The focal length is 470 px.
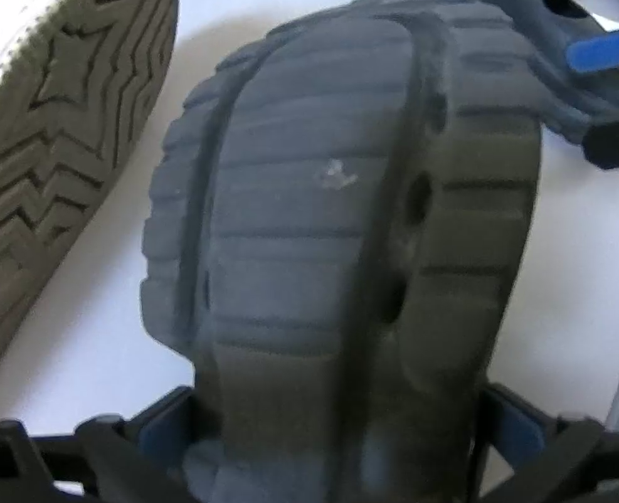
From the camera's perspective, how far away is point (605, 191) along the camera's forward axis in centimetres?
30.7

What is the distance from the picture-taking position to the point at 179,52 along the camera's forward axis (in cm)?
27.3

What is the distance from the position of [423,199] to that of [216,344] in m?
0.06

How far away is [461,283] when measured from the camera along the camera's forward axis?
0.09m

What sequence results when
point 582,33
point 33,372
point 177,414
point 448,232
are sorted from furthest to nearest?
point 582,33
point 33,372
point 177,414
point 448,232

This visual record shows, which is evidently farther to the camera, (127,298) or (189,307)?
(127,298)

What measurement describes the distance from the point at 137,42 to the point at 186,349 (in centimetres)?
14.1

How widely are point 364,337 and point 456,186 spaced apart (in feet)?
0.12

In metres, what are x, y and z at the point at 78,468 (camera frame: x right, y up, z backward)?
(-0.048, -0.043, -0.079)

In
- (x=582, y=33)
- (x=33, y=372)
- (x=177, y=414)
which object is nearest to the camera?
(x=177, y=414)

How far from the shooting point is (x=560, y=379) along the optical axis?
22.4 cm

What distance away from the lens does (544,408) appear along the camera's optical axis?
214mm

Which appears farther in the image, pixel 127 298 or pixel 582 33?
pixel 582 33

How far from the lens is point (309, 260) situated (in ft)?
0.30

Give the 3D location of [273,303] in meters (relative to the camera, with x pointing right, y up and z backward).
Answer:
(-0.007, -0.011, -0.095)

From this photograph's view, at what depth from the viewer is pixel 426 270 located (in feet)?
0.29

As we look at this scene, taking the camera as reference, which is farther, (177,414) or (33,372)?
(33,372)

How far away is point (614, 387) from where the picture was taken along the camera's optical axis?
0.23 metres

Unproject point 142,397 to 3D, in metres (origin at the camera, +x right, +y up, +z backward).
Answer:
(-0.073, -0.062, -0.183)

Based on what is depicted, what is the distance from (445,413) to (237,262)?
0.06 metres

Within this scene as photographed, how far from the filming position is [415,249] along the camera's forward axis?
0.298 feet

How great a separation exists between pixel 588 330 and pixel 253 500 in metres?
0.23

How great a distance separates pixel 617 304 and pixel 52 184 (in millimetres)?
328
